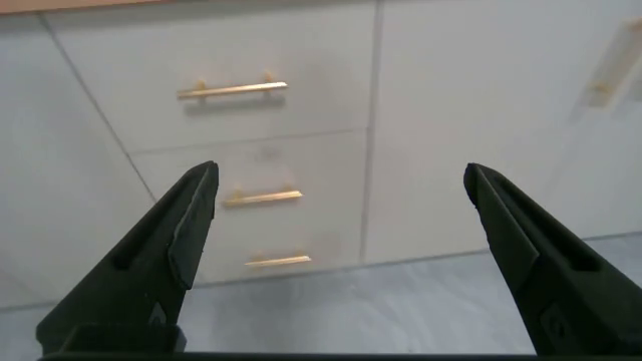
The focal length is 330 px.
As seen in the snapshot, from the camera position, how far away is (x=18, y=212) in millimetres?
627

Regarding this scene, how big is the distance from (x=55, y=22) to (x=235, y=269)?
2.161ft

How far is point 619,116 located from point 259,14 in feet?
2.422

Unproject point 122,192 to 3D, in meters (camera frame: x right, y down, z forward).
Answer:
(-0.376, 0.022, 0.625)

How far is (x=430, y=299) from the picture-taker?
3.034ft

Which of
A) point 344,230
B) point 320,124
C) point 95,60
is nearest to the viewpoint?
point 95,60

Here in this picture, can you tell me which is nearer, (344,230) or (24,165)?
(24,165)

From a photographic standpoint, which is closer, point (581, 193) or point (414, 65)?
point (414, 65)

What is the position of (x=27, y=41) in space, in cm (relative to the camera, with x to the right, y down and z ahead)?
(-37.3, -17.8, 41.6)

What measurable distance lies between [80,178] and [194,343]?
531mm

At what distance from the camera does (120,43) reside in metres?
0.436

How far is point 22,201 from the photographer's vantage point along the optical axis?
1.992 feet

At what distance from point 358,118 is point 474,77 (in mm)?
215

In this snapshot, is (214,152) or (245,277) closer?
(214,152)

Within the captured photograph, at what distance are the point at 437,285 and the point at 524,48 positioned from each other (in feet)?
2.190

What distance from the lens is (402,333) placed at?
873 mm

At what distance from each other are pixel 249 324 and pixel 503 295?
0.718 meters

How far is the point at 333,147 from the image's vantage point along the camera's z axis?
636mm

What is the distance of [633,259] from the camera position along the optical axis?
0.950m

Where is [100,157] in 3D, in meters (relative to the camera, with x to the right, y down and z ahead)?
(-0.376, -0.039, 0.561)

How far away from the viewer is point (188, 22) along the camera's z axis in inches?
17.01

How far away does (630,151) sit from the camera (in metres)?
0.754

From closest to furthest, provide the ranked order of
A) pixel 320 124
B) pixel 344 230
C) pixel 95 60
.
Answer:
pixel 95 60 → pixel 320 124 → pixel 344 230
